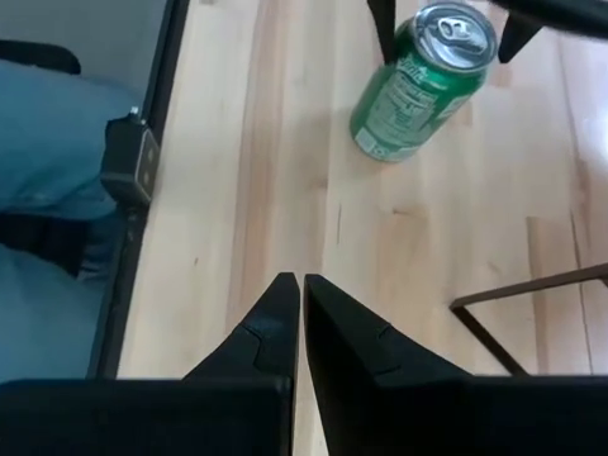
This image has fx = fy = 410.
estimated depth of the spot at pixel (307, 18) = 39 cm
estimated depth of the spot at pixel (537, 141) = 40 cm
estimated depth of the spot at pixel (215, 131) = 34 cm
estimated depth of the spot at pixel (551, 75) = 43 cm
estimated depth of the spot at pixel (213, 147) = 34 cm
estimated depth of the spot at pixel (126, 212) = 30 cm
